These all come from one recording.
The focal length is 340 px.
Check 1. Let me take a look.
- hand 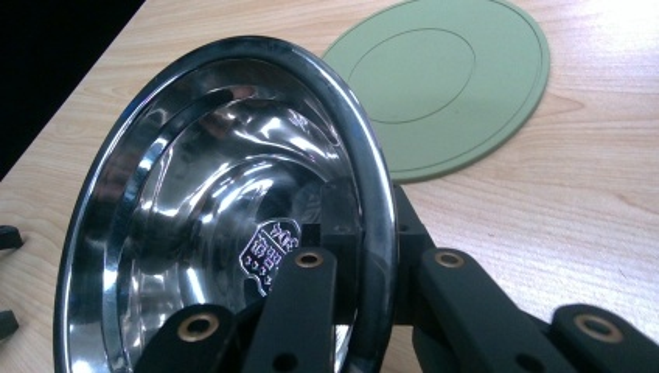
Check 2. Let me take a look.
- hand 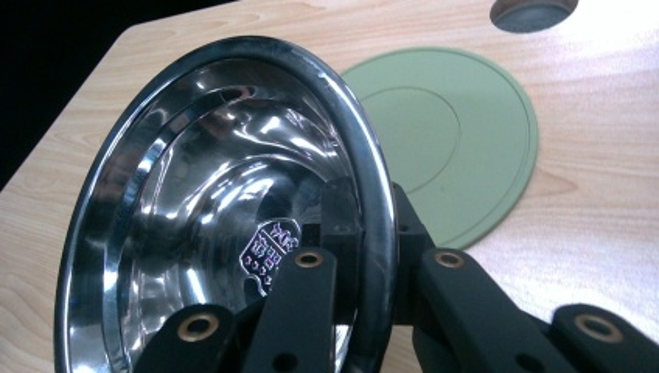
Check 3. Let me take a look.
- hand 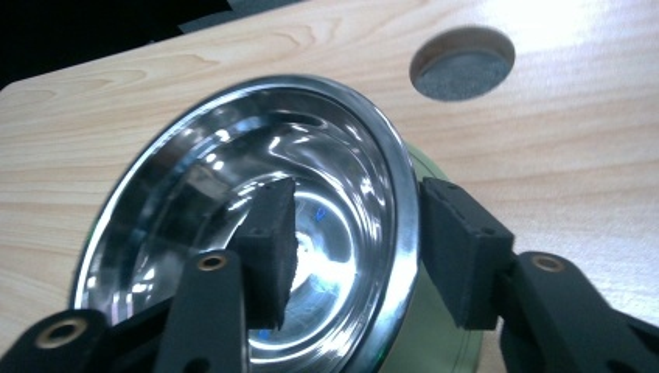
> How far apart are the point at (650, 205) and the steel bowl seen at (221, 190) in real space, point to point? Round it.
7 inches.
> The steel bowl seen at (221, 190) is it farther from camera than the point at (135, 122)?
No.
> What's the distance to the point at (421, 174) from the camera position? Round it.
6 inches.
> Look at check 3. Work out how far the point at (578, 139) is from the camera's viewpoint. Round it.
5 inches.
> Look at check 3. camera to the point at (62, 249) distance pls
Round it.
9 inches.
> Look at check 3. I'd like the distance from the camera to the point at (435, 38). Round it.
7 inches.
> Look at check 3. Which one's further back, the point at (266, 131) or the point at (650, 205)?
The point at (266, 131).
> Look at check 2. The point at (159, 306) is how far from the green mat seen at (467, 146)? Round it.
7 inches.
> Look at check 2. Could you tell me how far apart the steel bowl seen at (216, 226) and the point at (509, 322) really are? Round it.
6 inches.
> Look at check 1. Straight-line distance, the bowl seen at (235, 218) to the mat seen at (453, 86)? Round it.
6 inches.
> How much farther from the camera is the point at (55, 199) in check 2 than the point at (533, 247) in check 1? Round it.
8 inches.
